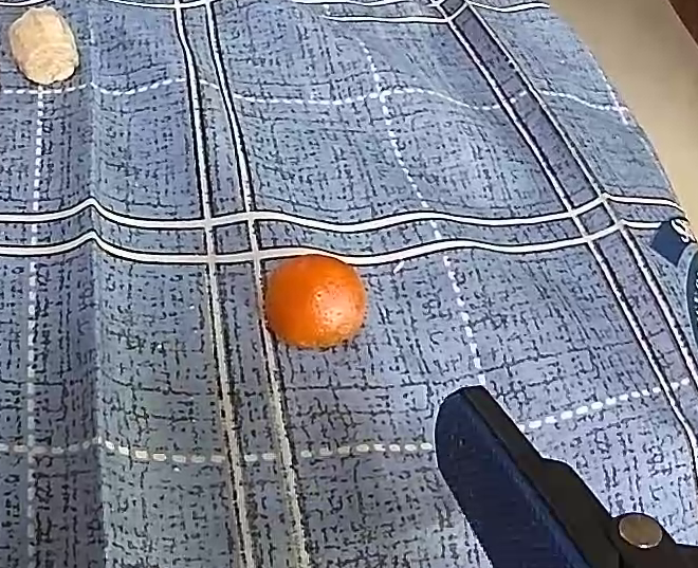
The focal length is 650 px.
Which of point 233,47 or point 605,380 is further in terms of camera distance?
point 233,47

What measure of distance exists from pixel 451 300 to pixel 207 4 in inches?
7.50

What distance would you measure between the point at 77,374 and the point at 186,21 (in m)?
0.19

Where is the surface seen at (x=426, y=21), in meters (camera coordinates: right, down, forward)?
(0.048, -0.140, 0.337)

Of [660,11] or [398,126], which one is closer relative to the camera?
[398,126]

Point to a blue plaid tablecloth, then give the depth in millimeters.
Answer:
[133, 148], 240 millimeters

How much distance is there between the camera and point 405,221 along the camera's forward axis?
0.807 feet

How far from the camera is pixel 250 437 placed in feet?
0.63

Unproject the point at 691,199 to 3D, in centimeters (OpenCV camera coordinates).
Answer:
(99.0, -19.6, 165.6)

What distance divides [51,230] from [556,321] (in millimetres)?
184

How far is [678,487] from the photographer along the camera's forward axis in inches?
7.89

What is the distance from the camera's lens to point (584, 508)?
0.08 meters

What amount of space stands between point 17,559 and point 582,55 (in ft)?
1.17

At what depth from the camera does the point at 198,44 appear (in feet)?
0.93

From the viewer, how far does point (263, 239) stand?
22.6 cm

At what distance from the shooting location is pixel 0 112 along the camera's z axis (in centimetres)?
23.3

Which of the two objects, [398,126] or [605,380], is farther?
[398,126]

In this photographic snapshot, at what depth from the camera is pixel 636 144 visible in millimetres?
313
